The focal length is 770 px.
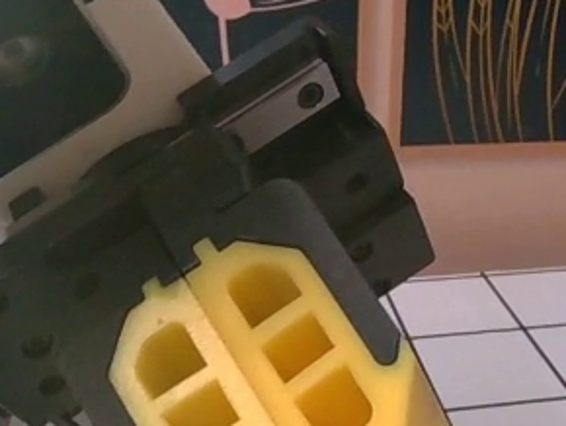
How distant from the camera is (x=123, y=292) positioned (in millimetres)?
143

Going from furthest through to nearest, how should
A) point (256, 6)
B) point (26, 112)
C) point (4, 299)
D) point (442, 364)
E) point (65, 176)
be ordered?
point (256, 6)
point (442, 364)
point (65, 176)
point (4, 299)
point (26, 112)

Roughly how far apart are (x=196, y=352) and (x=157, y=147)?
0.049 metres

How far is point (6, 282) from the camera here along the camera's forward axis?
14.6 centimetres

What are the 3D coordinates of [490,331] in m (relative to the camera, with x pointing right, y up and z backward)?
(0.174, -0.098, -0.627)

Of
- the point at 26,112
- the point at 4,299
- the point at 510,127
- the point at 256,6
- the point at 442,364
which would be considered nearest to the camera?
the point at 26,112

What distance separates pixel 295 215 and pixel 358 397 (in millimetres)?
34

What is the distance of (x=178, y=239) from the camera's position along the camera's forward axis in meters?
0.141

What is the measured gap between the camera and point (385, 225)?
0.599 ft

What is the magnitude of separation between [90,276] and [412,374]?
65 millimetres

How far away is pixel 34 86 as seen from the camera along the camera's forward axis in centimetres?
12.0

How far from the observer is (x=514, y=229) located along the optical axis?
773 millimetres

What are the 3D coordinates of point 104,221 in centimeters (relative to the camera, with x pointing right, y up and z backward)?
(-3.3, -0.2, -14.8)

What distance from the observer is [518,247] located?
30.65 inches

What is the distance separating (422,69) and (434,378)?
29.6cm

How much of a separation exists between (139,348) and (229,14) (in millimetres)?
581

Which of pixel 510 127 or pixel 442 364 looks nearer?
pixel 442 364

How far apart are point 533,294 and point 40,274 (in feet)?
1.997

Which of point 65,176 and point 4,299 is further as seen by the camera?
point 65,176

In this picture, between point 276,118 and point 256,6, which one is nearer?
point 276,118

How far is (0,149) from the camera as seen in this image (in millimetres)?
126

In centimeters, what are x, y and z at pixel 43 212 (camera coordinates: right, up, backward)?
(-4.7, 0.0, -15.7)

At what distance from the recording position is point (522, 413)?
20.57 inches
